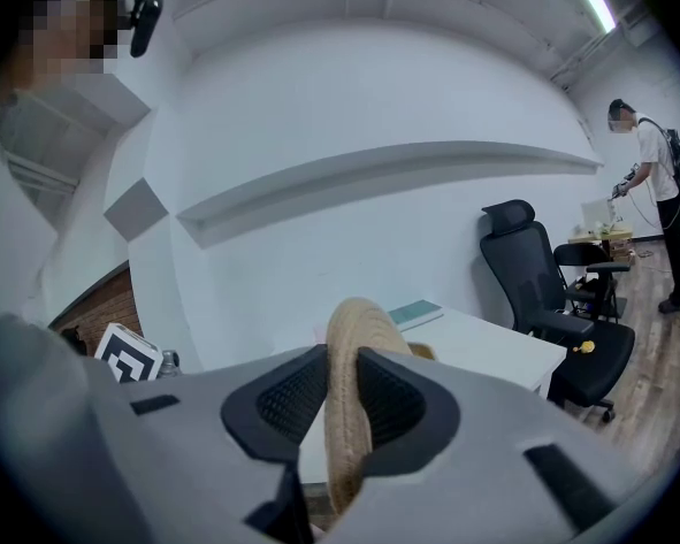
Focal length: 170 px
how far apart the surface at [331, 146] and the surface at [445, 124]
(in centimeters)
61.3 centimeters.

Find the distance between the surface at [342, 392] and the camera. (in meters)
0.103 meters.

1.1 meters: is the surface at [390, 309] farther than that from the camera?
No.

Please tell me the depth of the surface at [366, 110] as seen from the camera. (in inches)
24.0 inches.

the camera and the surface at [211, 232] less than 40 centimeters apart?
No.

